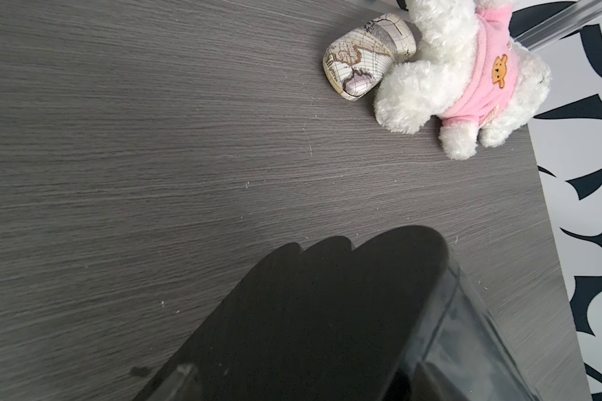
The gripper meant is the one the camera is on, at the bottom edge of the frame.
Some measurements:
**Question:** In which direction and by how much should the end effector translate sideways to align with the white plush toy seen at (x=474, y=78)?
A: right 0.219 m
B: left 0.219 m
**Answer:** A: right 0.219 m

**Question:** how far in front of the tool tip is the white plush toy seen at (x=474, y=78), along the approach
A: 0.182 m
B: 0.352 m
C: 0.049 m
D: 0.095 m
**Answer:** B: 0.352 m

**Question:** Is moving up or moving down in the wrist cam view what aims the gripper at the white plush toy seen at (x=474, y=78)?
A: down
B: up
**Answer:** B: up

